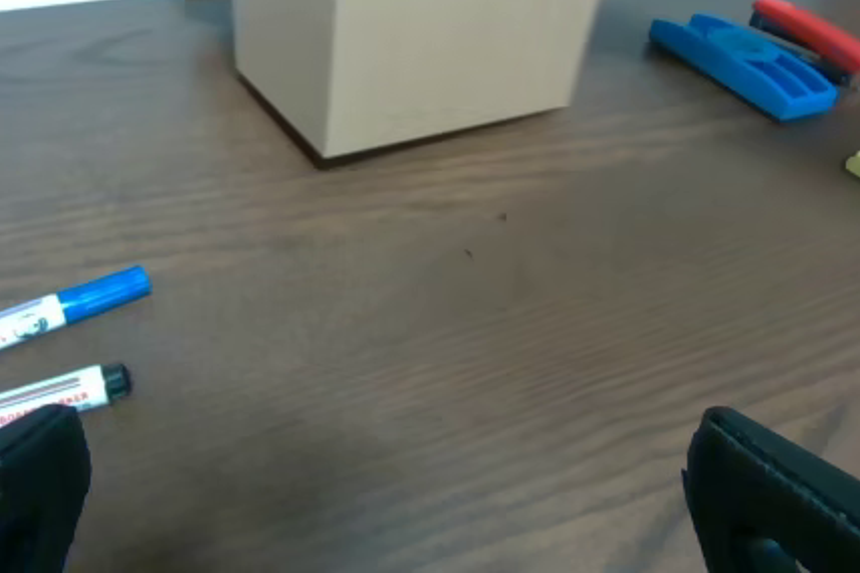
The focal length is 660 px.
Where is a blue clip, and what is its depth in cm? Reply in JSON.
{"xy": [764, 73], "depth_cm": 48.3}
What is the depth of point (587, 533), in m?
0.236
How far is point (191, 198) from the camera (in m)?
0.365
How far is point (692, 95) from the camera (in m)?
0.489
